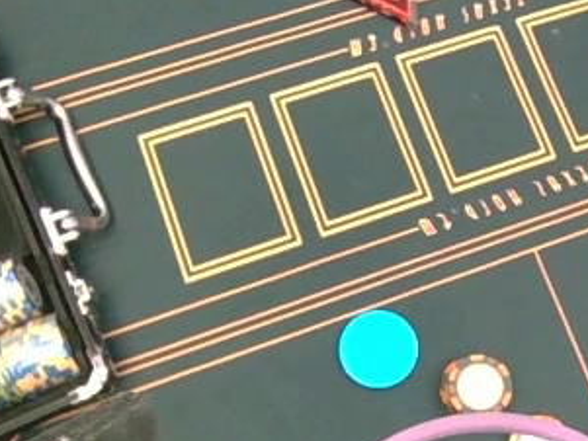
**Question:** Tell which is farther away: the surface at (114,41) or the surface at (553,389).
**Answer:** surface at (114,41)

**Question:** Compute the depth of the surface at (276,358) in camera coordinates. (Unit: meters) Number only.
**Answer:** 0.544

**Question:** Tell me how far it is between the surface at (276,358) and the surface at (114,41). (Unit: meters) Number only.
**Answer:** 0.249

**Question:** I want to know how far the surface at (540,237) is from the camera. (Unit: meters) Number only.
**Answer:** 0.553

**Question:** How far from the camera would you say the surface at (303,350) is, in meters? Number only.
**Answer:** 0.543

